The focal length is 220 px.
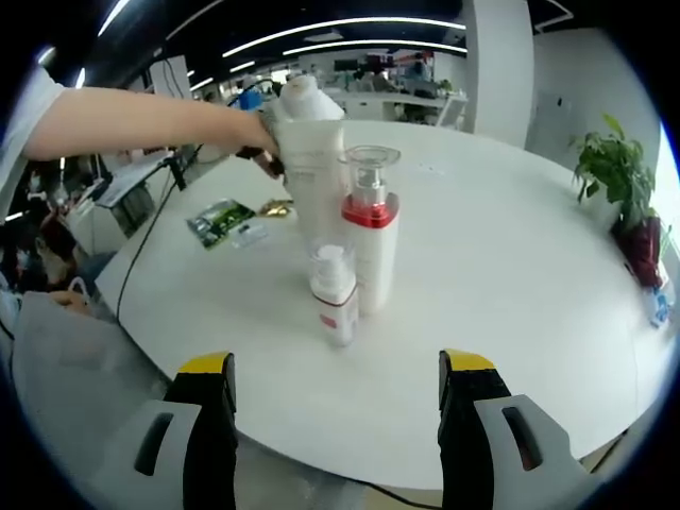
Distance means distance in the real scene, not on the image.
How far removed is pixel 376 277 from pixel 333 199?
7.6 centimetres

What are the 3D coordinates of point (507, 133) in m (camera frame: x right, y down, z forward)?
(2.000, -1.434, 1.764)

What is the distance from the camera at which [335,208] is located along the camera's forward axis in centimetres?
18.7

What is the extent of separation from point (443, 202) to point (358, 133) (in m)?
0.554

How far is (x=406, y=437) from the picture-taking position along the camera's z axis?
0.466ft

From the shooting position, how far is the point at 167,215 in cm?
47.8

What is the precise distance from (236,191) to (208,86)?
4949 mm

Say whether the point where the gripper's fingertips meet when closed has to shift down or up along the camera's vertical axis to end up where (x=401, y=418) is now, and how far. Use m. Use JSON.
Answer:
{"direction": "down", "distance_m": 0.089}

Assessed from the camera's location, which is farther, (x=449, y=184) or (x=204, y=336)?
(x=449, y=184)

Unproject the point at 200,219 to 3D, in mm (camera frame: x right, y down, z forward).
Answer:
(-297, -80, 424)

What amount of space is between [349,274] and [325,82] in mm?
4979

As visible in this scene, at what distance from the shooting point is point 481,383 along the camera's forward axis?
0.215ft

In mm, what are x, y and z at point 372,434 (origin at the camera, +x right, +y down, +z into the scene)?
(31, 155, 149)

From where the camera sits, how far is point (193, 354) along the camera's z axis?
0.695 feet

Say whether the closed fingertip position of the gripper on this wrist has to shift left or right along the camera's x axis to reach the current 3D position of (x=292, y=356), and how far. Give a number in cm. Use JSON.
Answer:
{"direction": "left", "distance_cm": 5.6}

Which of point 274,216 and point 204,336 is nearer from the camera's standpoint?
point 204,336

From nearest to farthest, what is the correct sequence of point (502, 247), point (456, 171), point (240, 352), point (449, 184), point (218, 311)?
point (240, 352)
point (218, 311)
point (502, 247)
point (449, 184)
point (456, 171)

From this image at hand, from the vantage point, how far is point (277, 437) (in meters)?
0.150

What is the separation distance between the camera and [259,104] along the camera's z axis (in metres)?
2.382

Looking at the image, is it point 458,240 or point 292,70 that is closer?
point 458,240

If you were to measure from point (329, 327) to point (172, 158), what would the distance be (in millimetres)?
701

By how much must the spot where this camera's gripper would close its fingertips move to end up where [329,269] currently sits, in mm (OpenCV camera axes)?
(-15, -47, 18)

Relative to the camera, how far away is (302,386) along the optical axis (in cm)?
18.8

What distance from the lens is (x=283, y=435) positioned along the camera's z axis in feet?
0.498

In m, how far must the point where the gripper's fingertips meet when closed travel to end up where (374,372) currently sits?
0.089

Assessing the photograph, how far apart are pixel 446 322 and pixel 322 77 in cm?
503.7

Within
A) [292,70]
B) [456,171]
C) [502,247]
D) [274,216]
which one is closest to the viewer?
[502,247]
